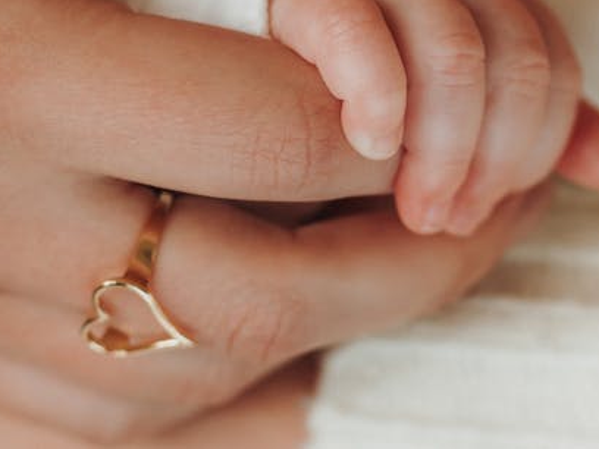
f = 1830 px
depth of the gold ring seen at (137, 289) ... 19.9 centimeters.
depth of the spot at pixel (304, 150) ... 19.4 centimeters.
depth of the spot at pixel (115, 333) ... 20.6 centimeters.
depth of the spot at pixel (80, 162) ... 19.5 centimeters.
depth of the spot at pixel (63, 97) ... 19.1 centimeters.
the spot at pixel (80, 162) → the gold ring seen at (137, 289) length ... 1.6 centimeters.
